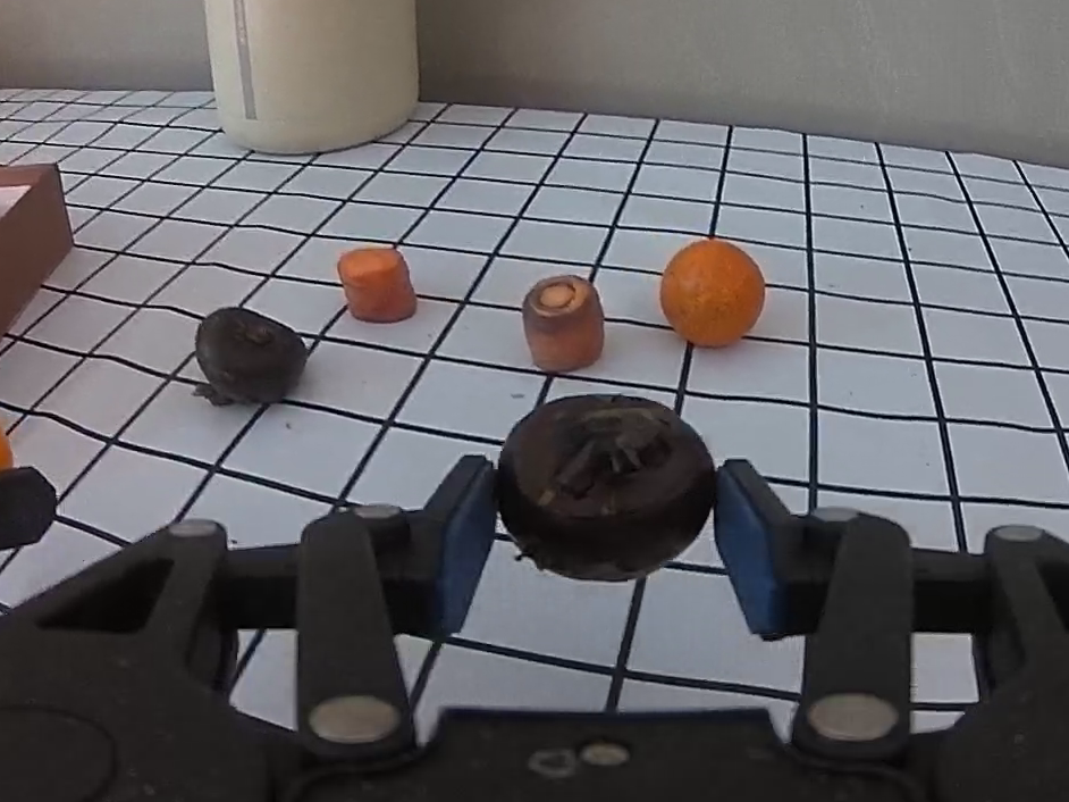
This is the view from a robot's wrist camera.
Suppose a leash fixed at the camera lets a toy go as far as the dark round fruit at column 605, row 482 at most. Could the toy get to the small orange fruit at column 713, row 287? no
In a per-half count of items, which half's total, right or left, does the small orange fruit at column 713, row 287 add to? right
